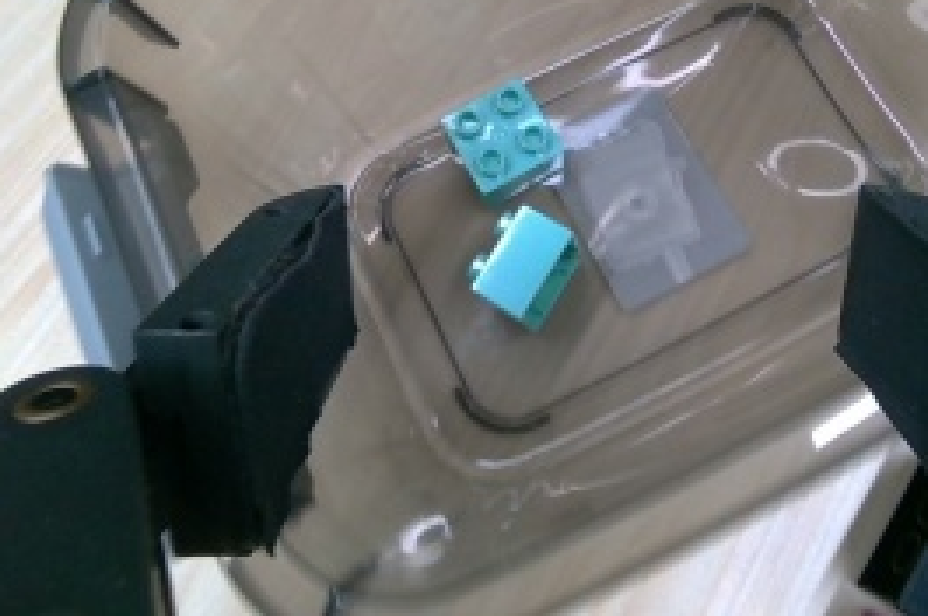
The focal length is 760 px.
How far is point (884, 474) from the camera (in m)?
0.24
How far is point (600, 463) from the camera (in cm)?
25.1
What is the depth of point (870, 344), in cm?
9.8
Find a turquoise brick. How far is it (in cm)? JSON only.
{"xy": [502, 138], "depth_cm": 25.8}
